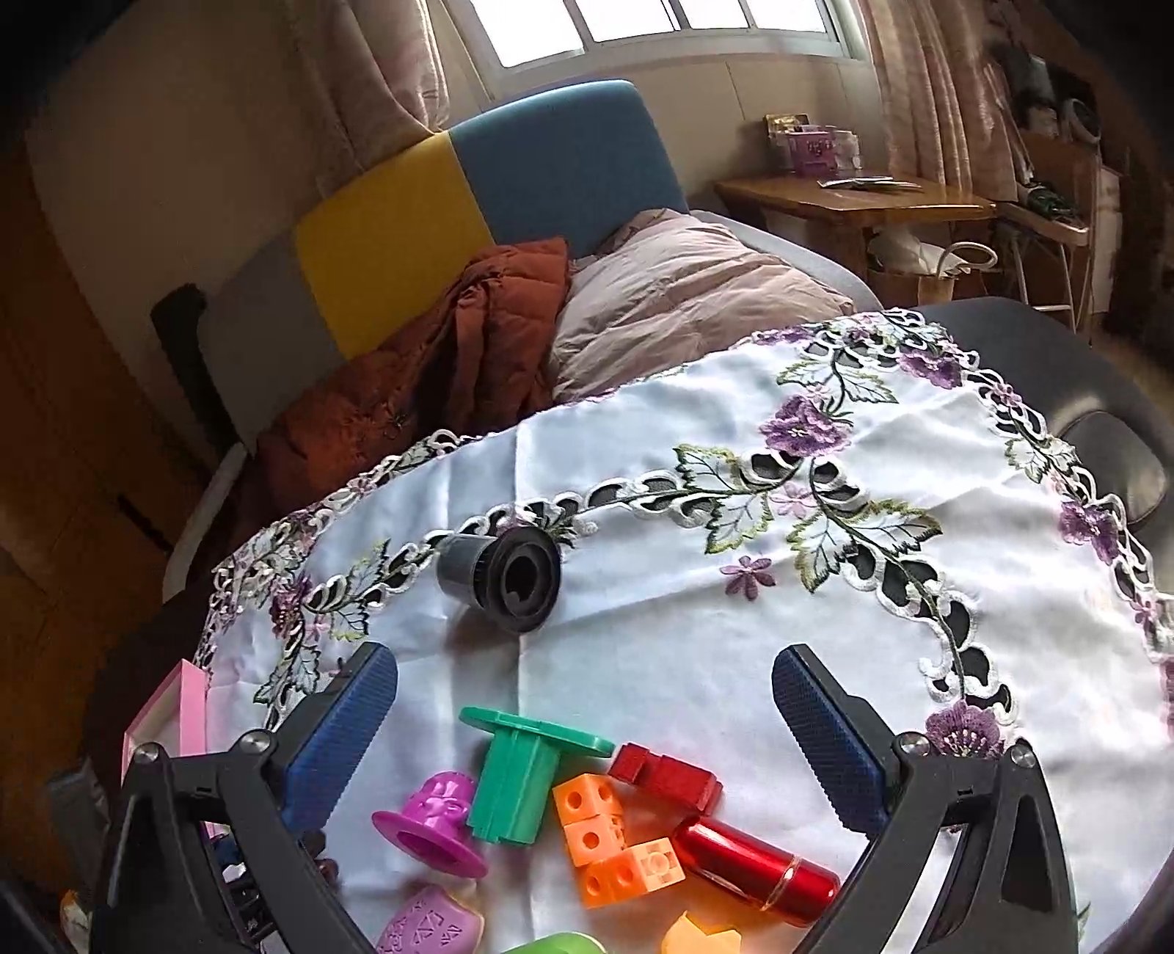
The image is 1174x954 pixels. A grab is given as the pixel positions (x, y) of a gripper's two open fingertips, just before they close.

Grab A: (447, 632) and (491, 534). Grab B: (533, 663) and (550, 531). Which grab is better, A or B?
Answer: A

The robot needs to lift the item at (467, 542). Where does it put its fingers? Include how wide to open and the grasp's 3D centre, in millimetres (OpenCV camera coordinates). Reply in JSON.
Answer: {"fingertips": [[445, 644], [489, 525]], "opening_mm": 86, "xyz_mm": [-71, 41, 268]}

